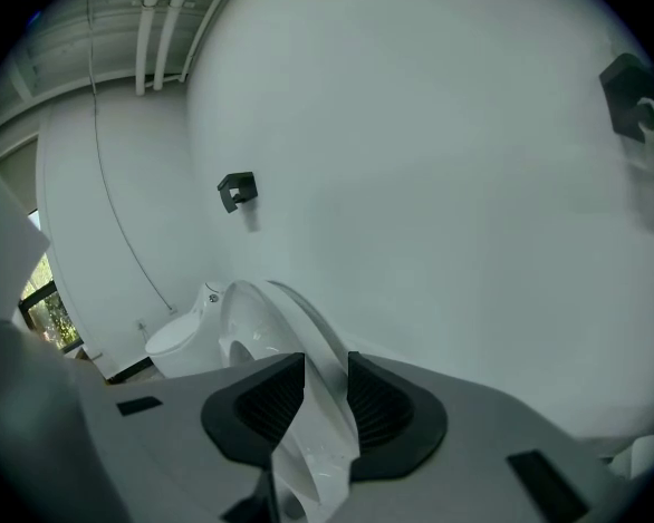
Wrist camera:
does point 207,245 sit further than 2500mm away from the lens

No

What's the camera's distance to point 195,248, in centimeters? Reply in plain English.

The z-distance from the camera to point 195,248 is 128cm.

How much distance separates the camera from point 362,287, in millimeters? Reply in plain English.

The distance from the camera to point 362,287 is 431mm.

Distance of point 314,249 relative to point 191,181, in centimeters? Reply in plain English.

The 3D distance between point 191,181 and point 314,249 comes to 151cm.

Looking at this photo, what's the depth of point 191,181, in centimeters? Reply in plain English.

Relative to the camera, point 191,181 sits at a depth of 118cm.

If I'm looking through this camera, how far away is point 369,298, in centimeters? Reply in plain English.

The distance from the camera to point 369,298 is 42cm.

